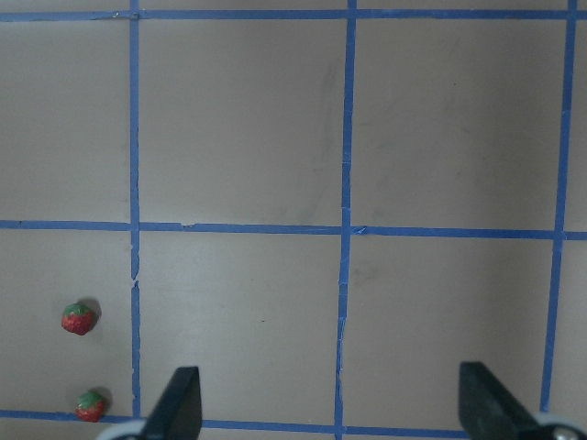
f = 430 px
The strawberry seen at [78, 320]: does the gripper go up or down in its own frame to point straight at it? down
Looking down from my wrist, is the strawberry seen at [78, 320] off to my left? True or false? true
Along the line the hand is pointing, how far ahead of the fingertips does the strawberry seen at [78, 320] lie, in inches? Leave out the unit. 12.1
